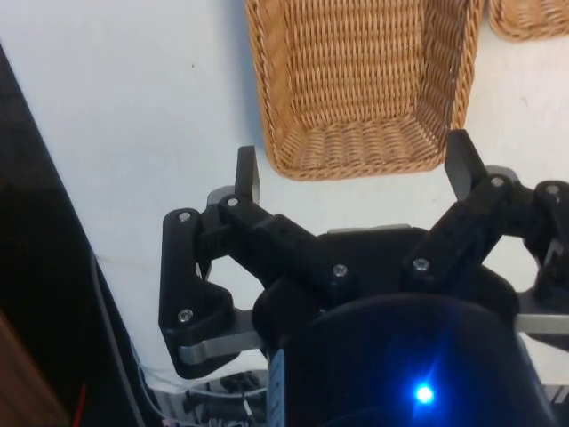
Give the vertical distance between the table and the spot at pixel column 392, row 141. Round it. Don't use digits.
three centimetres
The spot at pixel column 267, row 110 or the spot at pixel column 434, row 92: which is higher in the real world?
the spot at pixel column 267, row 110
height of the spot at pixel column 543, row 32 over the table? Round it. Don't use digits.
six centimetres
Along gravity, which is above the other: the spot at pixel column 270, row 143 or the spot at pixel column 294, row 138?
the spot at pixel column 270, row 143
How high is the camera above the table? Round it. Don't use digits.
fifty-one centimetres
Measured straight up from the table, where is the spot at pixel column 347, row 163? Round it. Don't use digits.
five centimetres
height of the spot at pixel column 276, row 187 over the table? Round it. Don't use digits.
zero centimetres
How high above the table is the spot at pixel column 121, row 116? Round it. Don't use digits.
zero centimetres
